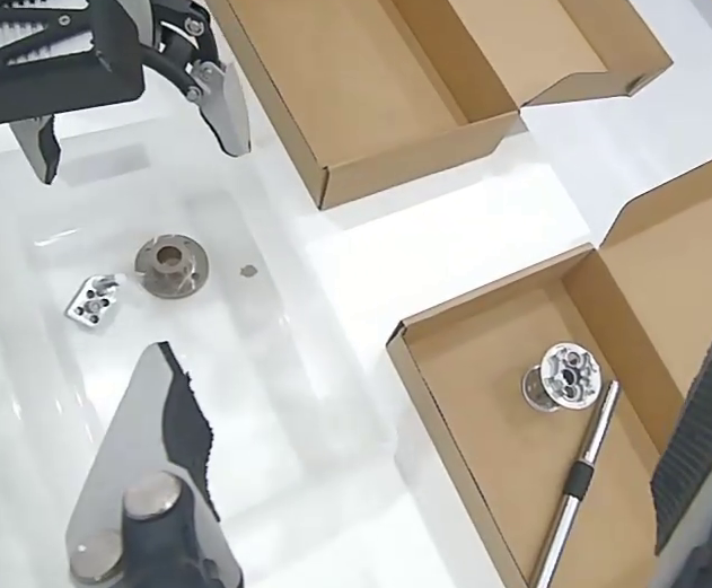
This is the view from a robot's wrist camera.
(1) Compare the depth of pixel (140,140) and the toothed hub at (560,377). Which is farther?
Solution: pixel (140,140)
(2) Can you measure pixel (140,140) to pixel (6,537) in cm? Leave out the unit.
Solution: 31.8
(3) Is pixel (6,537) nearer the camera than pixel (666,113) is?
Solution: Yes.
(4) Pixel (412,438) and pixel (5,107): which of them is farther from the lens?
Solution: pixel (412,438)
